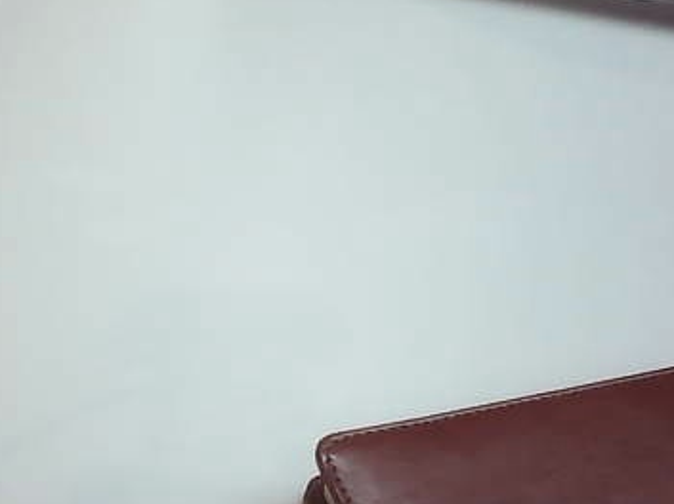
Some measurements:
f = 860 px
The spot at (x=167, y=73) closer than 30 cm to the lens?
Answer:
No.
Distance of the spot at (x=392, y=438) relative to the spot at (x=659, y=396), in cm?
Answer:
Approx. 10.0 cm.
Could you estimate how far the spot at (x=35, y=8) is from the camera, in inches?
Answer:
Approx. 21.9 in.
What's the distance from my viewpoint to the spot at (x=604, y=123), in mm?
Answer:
Approx. 546 mm.
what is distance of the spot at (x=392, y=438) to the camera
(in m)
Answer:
Approx. 0.272 m.
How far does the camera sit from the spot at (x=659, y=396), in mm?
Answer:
Approx. 310 mm.
